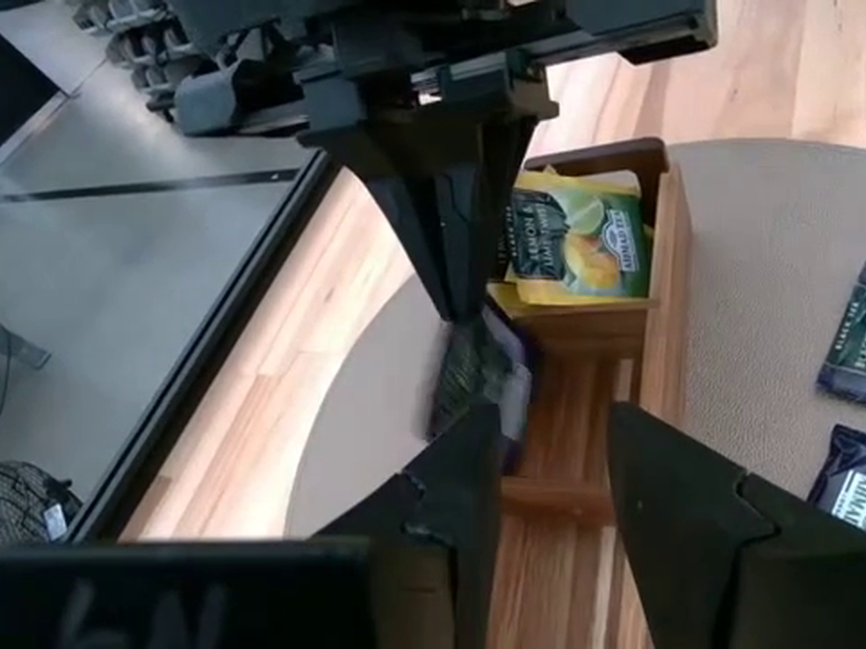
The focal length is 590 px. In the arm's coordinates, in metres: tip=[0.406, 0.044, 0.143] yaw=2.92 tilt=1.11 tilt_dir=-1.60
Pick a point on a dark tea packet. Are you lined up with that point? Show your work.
Dark tea packet: at (471, 370)
Going straight down, the gripper lands at: (672, 625)
Error right in the image ≈ -0.048 m
Error up in the image ≈ 0.073 m
Image right, in the arm's axes = (cos(yaw), sin(yaw)) = (cos(2.92), sin(2.92)) = (-0.976, 0.220)
Image up, in the arm's axes = (-sin(yaw), cos(yaw)) = (-0.220, -0.976)
Move = error right × image right + error up × image up = -0.048 × (-0.976, 0.220) + 0.073 × (-0.220, -0.976) = (0.031, -0.082) m
Goal = tip + move = (0.406, 0.044) + (0.031, -0.082) = (0.437, -0.038) m
Distance to move = √(0.031² + (-0.082)²) = 0.088 m
Lined up (within 0.02 m)? 0.088 ≥ 0.02, so no
